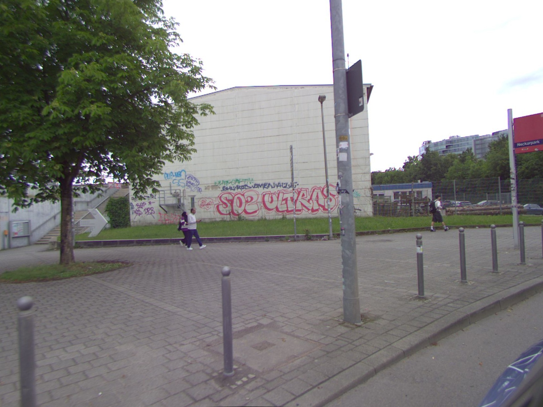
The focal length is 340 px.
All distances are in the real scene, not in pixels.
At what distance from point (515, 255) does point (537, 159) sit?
4960 cm

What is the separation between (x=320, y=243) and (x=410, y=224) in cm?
643

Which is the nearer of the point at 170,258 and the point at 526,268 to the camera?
the point at 526,268

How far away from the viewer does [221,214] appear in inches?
976

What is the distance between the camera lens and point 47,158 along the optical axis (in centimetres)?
970

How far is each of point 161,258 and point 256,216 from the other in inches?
521

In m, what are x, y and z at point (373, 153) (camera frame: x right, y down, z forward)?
(7.41, -3.56, 25.19)

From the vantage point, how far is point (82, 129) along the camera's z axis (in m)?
9.32

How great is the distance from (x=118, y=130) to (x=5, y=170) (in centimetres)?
384

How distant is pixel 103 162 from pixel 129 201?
16.4m

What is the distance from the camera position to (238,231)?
17268 mm

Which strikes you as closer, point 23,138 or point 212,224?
point 23,138

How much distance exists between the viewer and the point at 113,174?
36.9 feet

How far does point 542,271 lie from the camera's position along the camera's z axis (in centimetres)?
674

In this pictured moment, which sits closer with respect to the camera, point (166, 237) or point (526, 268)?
point (526, 268)

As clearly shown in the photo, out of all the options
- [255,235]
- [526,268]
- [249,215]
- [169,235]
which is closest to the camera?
[526,268]

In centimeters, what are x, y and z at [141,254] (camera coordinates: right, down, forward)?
(-516, 195, 1303)

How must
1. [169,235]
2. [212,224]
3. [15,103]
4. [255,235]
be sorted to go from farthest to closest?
[212,224] → [169,235] → [255,235] → [15,103]

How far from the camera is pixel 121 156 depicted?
879 centimetres

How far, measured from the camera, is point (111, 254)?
536 inches

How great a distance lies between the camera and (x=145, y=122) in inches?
389

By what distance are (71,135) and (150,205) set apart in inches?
690

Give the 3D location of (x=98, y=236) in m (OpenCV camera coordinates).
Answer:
(-9.97, 1.84, 18.84)
